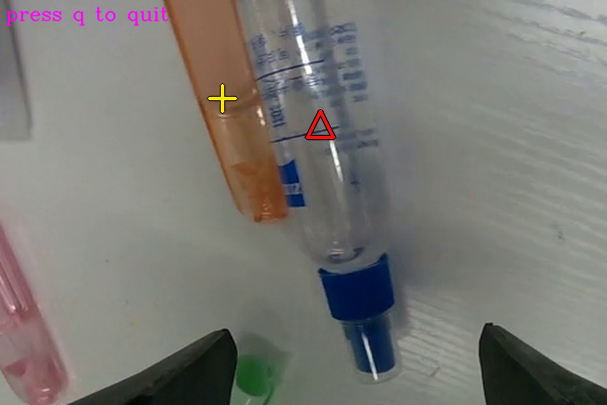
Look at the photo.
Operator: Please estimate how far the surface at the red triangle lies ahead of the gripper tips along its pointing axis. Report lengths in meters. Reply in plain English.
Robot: Only counting the approach direction, the surface at the red triangle is forward of the fingertip plane by 0.047 m.
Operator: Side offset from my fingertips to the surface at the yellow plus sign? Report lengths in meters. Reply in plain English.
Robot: To line the gripper up with the surface at the yellow plus sign, it needs to move 0.043 m to the left.
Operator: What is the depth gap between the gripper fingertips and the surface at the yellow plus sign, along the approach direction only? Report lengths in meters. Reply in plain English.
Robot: Along where the gripper points, the separation between its tips and the surface at the yellow plus sign is 0.068 m.
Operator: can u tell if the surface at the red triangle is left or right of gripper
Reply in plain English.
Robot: With respect to the fingers, the surface at the red triangle is located on the left.
